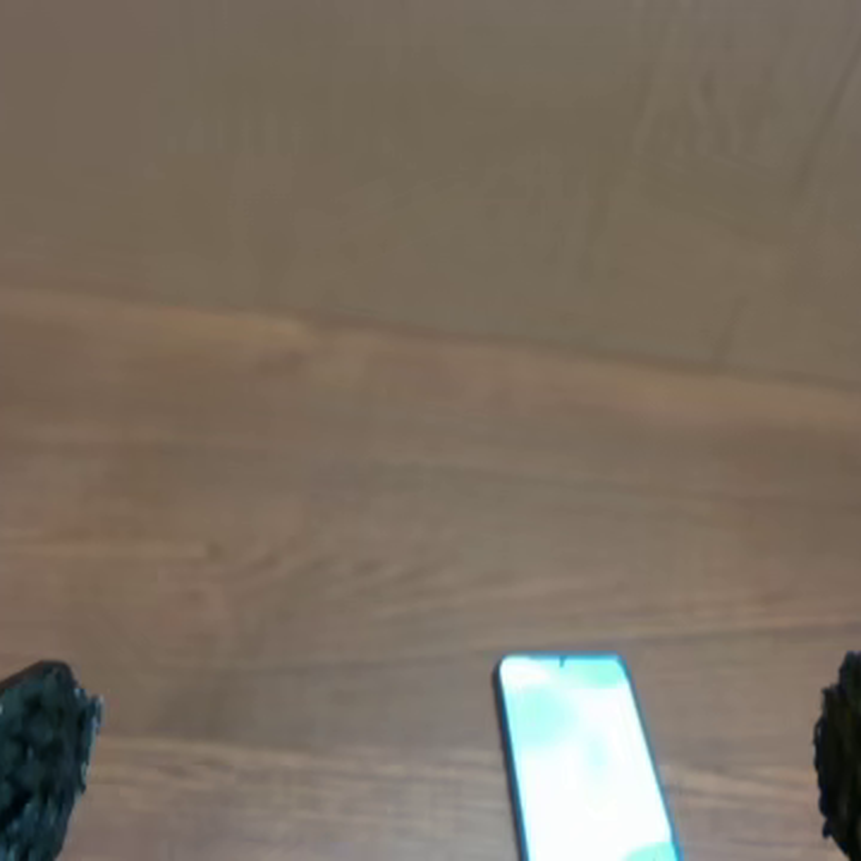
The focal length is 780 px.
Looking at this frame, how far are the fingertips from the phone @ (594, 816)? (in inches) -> around 12.5in
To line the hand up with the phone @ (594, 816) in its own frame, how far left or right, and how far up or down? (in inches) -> right: 2.4in, down: 10.0in
